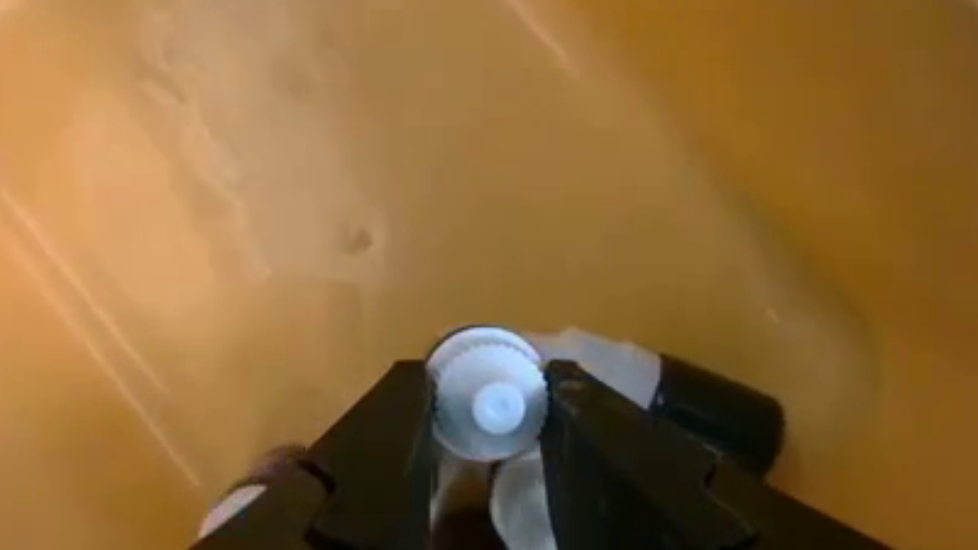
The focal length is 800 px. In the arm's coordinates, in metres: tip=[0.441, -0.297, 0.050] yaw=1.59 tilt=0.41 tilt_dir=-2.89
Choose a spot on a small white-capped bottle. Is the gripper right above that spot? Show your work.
Small white-capped bottle: at (482, 402)
Going straight down, the gripper lands at: (493, 390)
Gap right in the image: about -0.001 m
Gap up in the image: about -0.001 m
Image right, in the arm's axes = (cos(yaw), sin(yaw)) = (cos(1.59), sin(1.59)) = (-0.019, 1.000)
Image up, in the arm's axes = (-sin(yaw), cos(yaw)) = (-1.000, -0.019)
Move = gap right * image right + gap up * image up = -0.001 * (-0.019, 1.000) + (-0.001) * (-1.000, -0.019) = (0.001, -0.001) m
Target = tip + move = (0.441, -0.297) + (0.001, -0.001) = (0.442, -0.298) m
Distance to move = sqrt(0.001^2 + (-0.001)^2) = 0.001 m
Lined up (within 0.02 m)? 0.001 < 0.02, so yes
